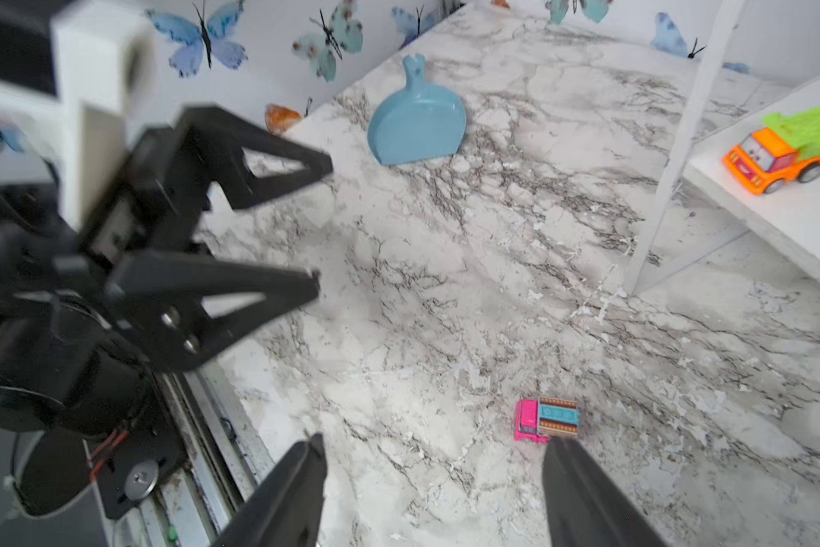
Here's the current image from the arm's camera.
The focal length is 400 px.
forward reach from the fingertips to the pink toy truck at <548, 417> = 15.8 centimetres
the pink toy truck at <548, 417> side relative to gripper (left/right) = right
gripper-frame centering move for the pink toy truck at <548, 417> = 9.6 centimetres right and 16.7 centimetres down
